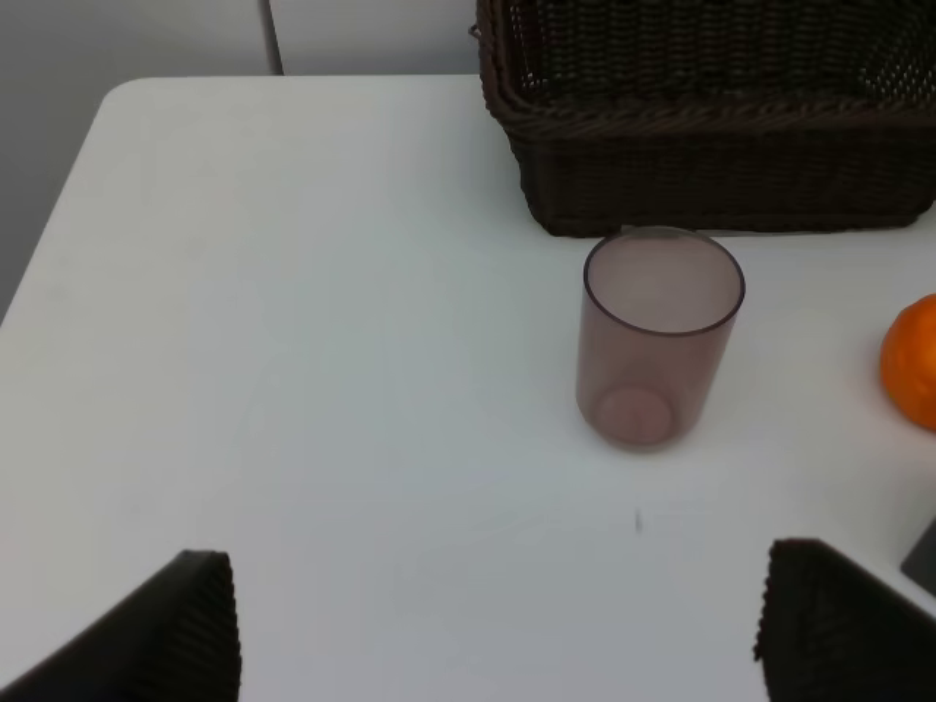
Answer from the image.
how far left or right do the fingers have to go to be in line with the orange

Right 208mm

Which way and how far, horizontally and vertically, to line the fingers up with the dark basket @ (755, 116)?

Right 141mm and up 10mm

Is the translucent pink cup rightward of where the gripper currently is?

Yes

